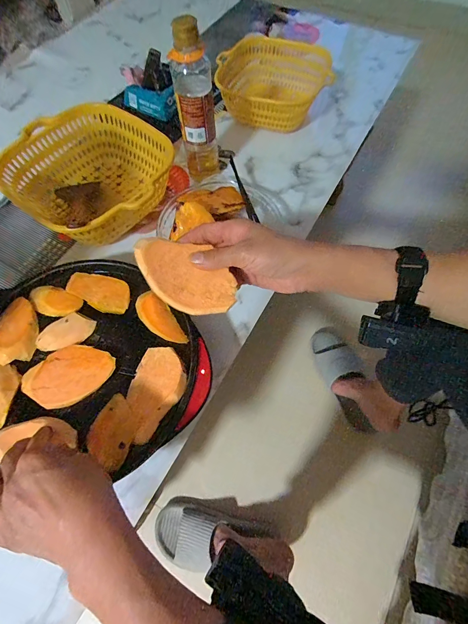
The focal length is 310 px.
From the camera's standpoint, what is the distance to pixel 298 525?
0.726m

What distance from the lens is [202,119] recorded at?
47.1 cm

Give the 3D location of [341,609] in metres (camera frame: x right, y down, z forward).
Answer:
(0.239, 0.660, 0.696)

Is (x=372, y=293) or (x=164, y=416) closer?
(x=372, y=293)

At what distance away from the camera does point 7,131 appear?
723 millimetres

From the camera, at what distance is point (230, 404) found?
873mm

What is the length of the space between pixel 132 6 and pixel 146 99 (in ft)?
1.857

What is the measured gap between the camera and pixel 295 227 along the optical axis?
536 mm

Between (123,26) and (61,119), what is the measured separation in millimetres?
565

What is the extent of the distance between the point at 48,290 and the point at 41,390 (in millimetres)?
140

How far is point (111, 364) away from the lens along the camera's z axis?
372 millimetres

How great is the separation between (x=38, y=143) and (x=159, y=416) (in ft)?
1.642

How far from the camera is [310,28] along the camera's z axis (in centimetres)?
86.5

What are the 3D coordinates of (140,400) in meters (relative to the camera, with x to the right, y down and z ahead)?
(-0.107, 0.101, 0.357)

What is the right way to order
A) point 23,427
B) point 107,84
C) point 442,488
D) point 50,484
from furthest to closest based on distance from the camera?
point 107,84 > point 442,488 > point 23,427 > point 50,484

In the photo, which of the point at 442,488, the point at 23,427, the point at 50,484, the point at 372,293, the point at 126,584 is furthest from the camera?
the point at 442,488

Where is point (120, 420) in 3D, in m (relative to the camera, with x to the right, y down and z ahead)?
(-0.125, 0.120, 0.348)

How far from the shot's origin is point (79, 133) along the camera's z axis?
0.559 meters

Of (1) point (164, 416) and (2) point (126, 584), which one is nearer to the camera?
(2) point (126, 584)

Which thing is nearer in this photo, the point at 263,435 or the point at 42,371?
the point at 42,371

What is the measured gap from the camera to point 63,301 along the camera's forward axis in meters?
0.414

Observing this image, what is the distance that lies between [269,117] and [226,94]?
0.091 meters

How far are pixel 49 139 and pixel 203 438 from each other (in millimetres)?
727
